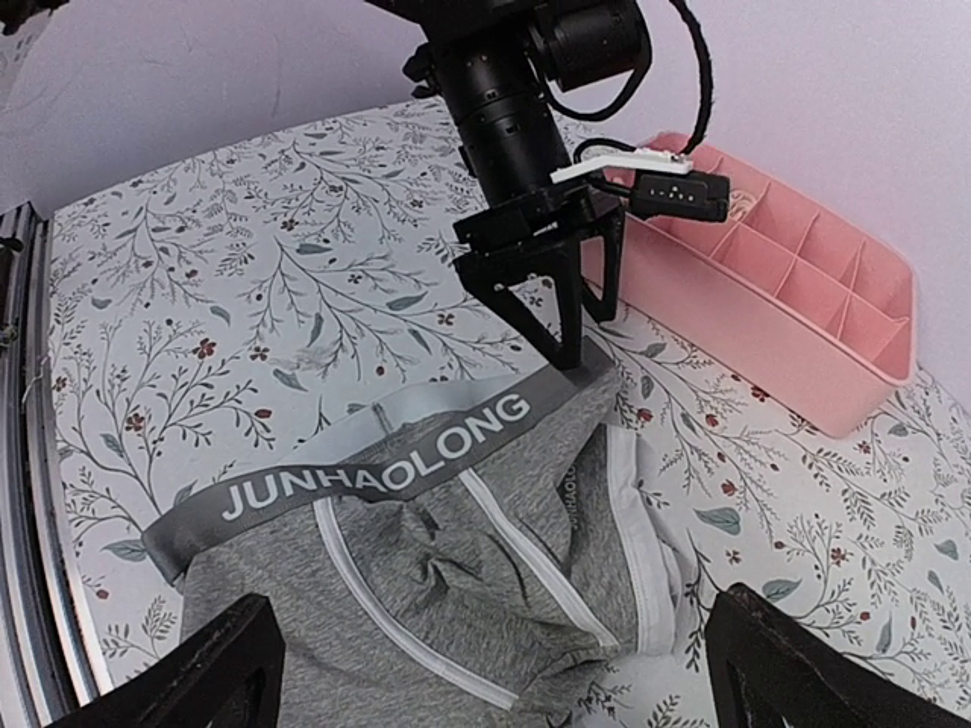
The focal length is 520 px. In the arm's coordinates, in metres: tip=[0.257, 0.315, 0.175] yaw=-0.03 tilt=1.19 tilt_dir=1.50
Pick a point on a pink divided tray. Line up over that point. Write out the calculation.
Pink divided tray: pixel (821, 296)
Where the gripper would land: (463, 699)
Error right in the image ≈ 0.306 m
Error up in the image ≈ 0.278 m
Image right, in the arm's axes = (cos(yaw), sin(yaw)) = (cos(-0.03), sin(-0.03)) = (1.000, -0.030)
Image up, in the arm's axes = (-sin(yaw), cos(yaw)) = (0.030, 1.000)
Move = error right × image right + error up × image up = 0.306 × (1.000, -0.030) + 0.278 × (0.030, 1.000) = (0.314, 0.269) m
New position = tip + move = (0.257, 0.315) + (0.314, 0.269) = (0.571, 0.584) m
Distance to move = √(0.314² + 0.269²) = 0.413 m
Already lined up (within 0.02 m)? 0.413 ≥ 0.02, so no
